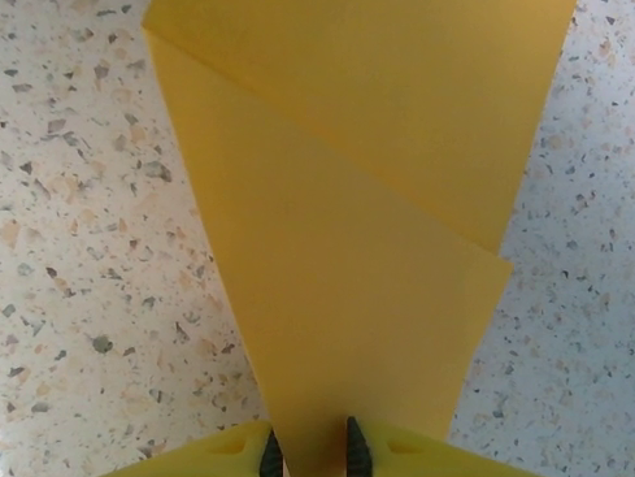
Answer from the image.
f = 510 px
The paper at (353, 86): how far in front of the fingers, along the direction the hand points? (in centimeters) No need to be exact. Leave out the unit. 5
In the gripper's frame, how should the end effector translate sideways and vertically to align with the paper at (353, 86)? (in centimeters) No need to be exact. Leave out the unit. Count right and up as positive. (1, 6)
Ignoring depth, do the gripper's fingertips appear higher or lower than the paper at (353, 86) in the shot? lower
